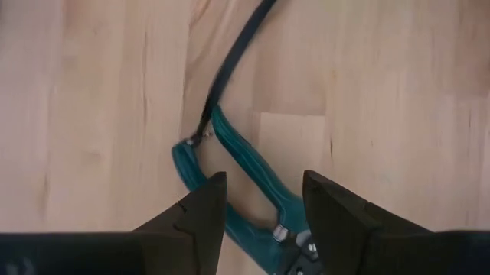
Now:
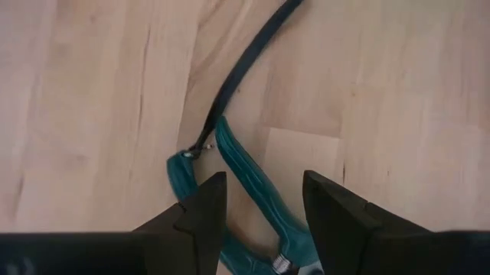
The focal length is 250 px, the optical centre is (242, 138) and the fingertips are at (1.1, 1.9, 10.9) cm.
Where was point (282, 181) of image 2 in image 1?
[276, 160]
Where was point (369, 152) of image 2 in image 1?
[353, 126]
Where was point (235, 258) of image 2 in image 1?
[238, 230]
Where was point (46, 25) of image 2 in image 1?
[55, 39]
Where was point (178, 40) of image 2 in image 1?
[173, 39]
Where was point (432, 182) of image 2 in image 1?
[412, 150]
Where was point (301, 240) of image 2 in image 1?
[295, 208]
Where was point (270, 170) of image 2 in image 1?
[264, 151]
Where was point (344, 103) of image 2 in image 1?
[326, 83]
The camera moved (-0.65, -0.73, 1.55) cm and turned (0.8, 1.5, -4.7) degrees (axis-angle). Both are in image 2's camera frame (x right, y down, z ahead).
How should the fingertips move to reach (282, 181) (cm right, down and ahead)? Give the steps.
Same point in image 1: (276, 160)
Lens distortion: small
Corrected for the turn = (276, 160) rotated by (-0.8, -1.5, 4.7) degrees = (267, 166)
Parallax in x = 267 - 282 = -15 px
Pixels from centre = 267 - 242 = 25 px
Depth = (focal length * move right - pixels from centre * move ahead) / parallax = (250 * (-0.65) - 25 * 1.55) / (-15) = (-162.5 - 38.75) / (-15) = -201.25 / (-15) = 13.4 cm
Right of the camera = (x - centre x) * depth / focal length = (282 - 242) * 13.4 / 250 = 2.1 cm
Down from the camera = (y - centre y) * depth / focal length = (181 - 138) * 13.4 / 250 = 2.3 cm
Offset = (right, down, depth) - fingertips = (2.1, 2.3, 13.4) - (1.1, 1.9, 10.9) = (1.0, 0.4, 2.5) cm
Between the fingers? no
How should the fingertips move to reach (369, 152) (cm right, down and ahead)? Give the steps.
Same point in image 1: (353, 126)
Lens distortion: small
Corrected for the turn = (353, 126) rotated by (-0.8, -1.5, 4.7) degrees = (346, 138)
Parallax in x = 346 - 369 = -23 px
Pixels from centre = 346 - 242 = 104 px
Depth = (focal length * move right - pixels from centre * move ahead) / parallax = (250 * (-0.65) - 104 * 1.55) / (-23) = (-162.5 - 161.2) / (-23) = -323.7 / (-23) = 14.1 cm
Right of the camera = (x - centre x) * depth / focal length = (369 - 242) * 14.1 / 250 = 7.2 cm
Down from the camera = (y - centre y) * depth / focal length = (152 - 138) * 14.1 / 250 = 0.8 cm
Offset = (right, down, depth) - fingertips = (7.2, 0.8, 14.1) - (1.1, 1.9, 10.9) = (6.1, -1.1, 3.2) cm
Between the fingers? no
